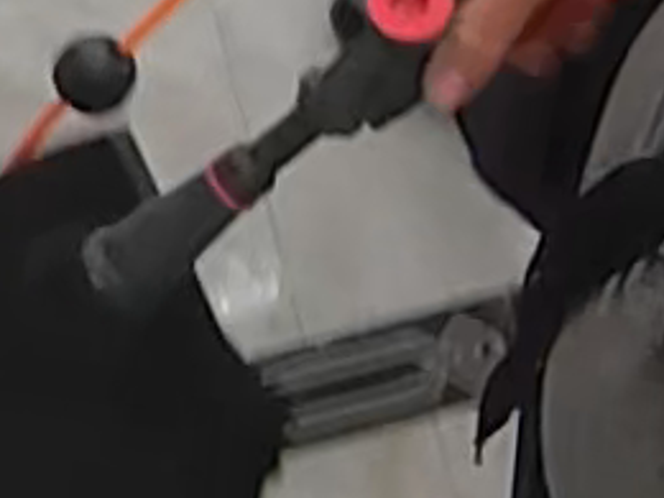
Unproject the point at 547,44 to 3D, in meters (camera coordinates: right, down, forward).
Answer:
(0.089, -0.085, 0.626)

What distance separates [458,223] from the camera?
149.1 centimetres

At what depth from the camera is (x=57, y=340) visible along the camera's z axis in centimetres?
79.6

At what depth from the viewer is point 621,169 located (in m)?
0.48

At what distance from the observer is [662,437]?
0.46 meters

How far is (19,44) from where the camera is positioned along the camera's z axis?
1.43 meters

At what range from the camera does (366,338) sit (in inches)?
57.01

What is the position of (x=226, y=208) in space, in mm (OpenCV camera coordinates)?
(-44, -17, 611)

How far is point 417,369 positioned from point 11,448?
2.244 ft

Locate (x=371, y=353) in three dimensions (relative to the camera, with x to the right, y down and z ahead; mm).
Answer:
(36, 99, 1435)

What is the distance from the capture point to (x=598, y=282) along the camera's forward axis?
0.49 meters

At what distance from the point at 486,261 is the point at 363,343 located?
151 millimetres

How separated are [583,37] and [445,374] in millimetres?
821

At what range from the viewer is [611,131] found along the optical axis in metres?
0.50

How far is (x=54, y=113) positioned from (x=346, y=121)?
1.357 ft

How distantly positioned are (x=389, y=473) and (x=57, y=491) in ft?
2.35

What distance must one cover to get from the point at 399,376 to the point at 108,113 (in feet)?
1.81

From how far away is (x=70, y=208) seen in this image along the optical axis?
0.81 m
